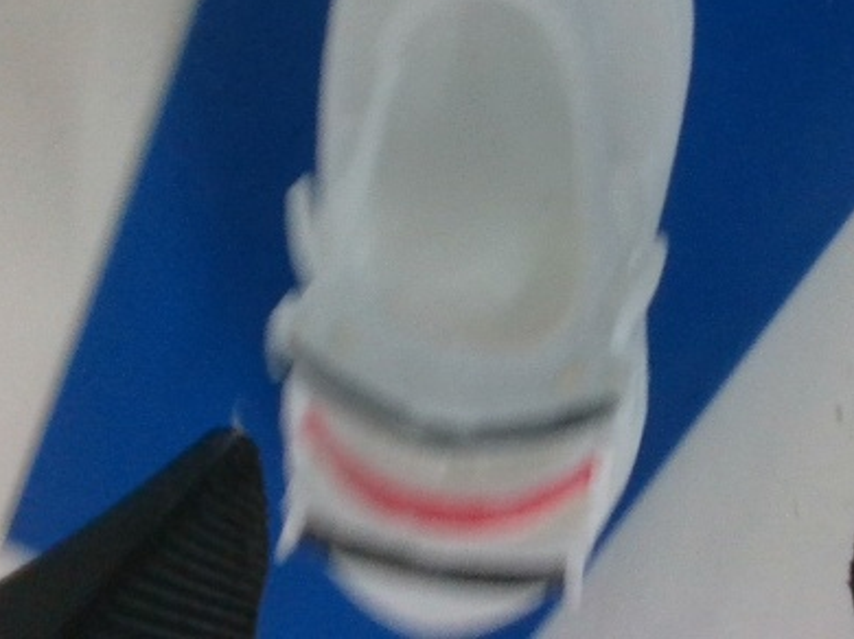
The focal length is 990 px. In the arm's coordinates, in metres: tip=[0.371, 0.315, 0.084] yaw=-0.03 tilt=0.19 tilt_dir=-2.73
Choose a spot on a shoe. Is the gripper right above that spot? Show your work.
Shoe: pixel (456, 331)
Where the gripper would land: (596, 320)
Gap right in the picture: about -0.022 m
Gap up in the picture: about -0.002 m
Picture right, in the arm's axes = (cos(yaw), sin(yaw)) = (cos(-0.03), sin(-0.03)) = (1.000, -0.030)
Picture up, in the arm's axes = (-sin(yaw), cos(yaw)) = (0.030, 1.000)
Move = gap right * picture right + gap up * picture up = -0.022 * (1.000, -0.030) + (-0.002) * (0.030, 1.000) = (-0.022, -0.001) m
Goal = tip + move = (0.371, 0.315) + (-0.022, -0.001) = (0.349, 0.314) m
Distance to move = sqrt((-0.022)^2 + (-0.001)^2) = 0.022 m
Lined up (within 0.02 m)? 0.022 >= 0.02, so no
